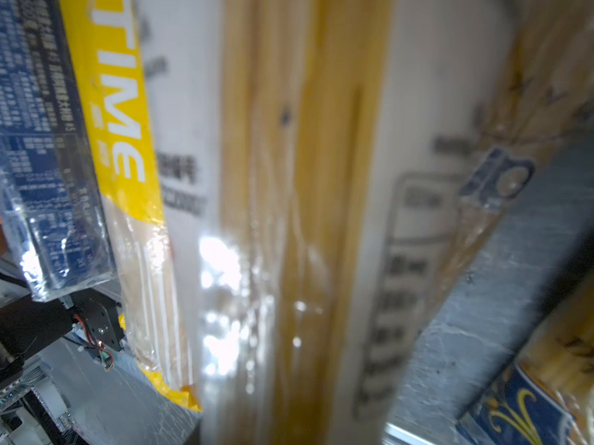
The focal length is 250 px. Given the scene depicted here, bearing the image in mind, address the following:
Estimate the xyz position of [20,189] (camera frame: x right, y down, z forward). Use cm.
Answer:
(-12.3, -1.4, 10.3)

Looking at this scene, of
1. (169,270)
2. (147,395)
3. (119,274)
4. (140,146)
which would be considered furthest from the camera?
(147,395)

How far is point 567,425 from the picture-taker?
3.76 inches

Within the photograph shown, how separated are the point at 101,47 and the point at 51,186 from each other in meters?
0.072

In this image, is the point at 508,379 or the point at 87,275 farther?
the point at 87,275

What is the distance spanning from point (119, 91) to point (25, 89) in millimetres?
54

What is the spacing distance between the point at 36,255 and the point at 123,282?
0.041 metres

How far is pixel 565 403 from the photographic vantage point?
0.095 m

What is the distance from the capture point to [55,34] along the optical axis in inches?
3.81

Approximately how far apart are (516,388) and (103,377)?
493 mm

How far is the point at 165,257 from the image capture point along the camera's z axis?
0.337 ft

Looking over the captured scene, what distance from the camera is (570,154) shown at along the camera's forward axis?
0.288 ft

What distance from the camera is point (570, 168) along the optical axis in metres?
0.089

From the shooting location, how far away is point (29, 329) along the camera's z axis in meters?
0.259

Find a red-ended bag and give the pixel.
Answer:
(290, 193)

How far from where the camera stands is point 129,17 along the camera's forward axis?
0.232ft

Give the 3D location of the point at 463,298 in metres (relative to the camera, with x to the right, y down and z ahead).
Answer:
(0.075, 0.033, 0.118)

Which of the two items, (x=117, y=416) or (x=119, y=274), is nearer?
(x=119, y=274)
